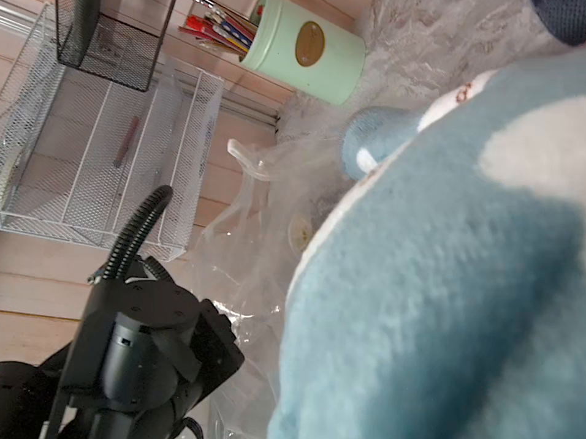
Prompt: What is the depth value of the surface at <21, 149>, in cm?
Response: 69.5 centimeters

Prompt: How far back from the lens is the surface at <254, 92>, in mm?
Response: 902 millimeters

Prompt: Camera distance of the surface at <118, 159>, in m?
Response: 0.756 meters

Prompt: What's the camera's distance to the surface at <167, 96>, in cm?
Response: 80.5 centimeters

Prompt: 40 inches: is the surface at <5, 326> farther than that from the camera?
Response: no

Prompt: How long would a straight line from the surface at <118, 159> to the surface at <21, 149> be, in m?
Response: 0.128 meters

